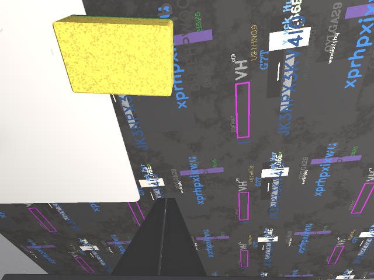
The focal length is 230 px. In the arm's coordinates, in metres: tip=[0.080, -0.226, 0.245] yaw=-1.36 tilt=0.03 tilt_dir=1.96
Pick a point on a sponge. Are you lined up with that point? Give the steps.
Sponge: at (118, 54)
Where the gripper would land: (180, 91)
Error right in the image ≈ -0.050 m
Error up in the image ≈ 0.050 m
Image right, in the arm's axes = (cos(yaw), sin(yaw)) = (cos(-1.36), sin(-1.36)) = (0.209, -0.978)
Image up, in the arm's axes = (-sin(yaw), cos(yaw)) = (0.978, 0.209)
Move = error right * image right + error up * image up = -0.050 * (0.209, -0.978) + 0.050 * (0.978, 0.209) = (0.038, 0.059) m
New position = tip + move = (0.080, -0.226) + (0.038, 0.059) = (0.118, -0.167) m
Distance to move = sqrt(0.038^2 + 0.059^2) = 0.070 m
Lined up (within 0.02 m)? 0.070 >= 0.02, so no
